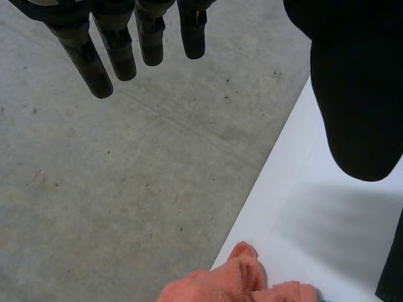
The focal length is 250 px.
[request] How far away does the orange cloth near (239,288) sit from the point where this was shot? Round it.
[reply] 26cm.
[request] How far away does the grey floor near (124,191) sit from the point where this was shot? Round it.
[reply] 54cm.
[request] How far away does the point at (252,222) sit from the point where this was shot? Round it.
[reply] 48cm.
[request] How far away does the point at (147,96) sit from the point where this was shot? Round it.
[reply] 56cm.
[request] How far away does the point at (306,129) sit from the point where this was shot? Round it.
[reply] 47cm.
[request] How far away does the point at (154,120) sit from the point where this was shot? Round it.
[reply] 56cm.
